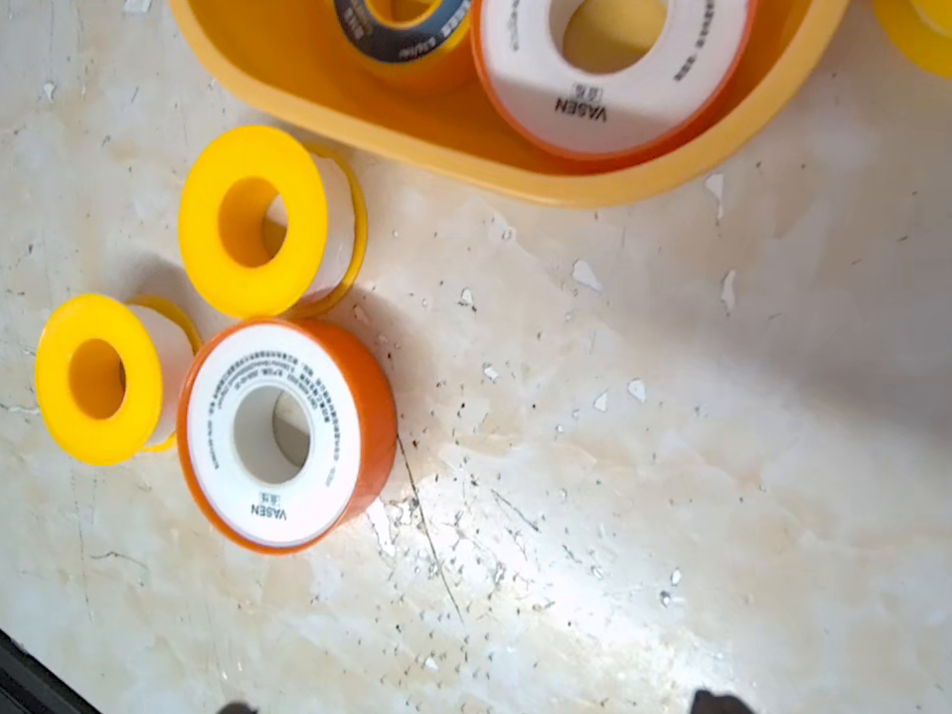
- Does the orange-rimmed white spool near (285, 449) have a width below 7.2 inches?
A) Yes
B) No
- A
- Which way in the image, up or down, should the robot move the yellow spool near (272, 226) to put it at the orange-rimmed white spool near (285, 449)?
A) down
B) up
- A
